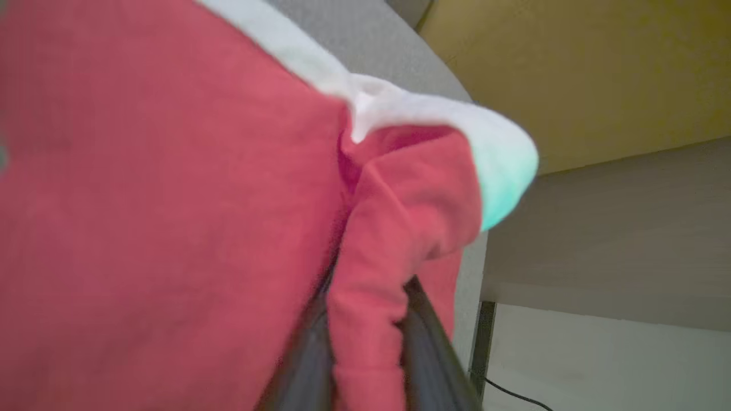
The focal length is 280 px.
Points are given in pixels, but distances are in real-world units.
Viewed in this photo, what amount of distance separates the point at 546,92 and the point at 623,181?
0.183 metres

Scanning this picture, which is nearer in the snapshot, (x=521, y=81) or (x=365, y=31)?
(x=365, y=31)

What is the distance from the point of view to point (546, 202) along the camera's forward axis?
454mm

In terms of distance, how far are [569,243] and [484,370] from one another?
1.439 feet

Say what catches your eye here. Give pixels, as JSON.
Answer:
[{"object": "garment", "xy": [172, 199]}]

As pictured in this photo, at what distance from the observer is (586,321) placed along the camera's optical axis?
0.581 metres

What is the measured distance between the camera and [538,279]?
46.0 cm

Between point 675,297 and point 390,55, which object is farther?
point 675,297

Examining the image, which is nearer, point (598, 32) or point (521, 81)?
point (598, 32)

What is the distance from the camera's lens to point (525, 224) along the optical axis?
478 mm

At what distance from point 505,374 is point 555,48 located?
69.0cm

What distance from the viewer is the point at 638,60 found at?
9.76 inches

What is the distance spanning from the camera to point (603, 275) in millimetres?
388

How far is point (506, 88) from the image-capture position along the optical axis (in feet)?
1.042

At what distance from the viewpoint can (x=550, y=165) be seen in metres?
0.418

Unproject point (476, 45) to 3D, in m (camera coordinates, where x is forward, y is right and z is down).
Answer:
(0.299, 0.119, -0.197)

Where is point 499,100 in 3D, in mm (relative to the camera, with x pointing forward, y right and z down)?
(335, 160, -154)

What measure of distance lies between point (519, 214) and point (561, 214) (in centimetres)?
6.6
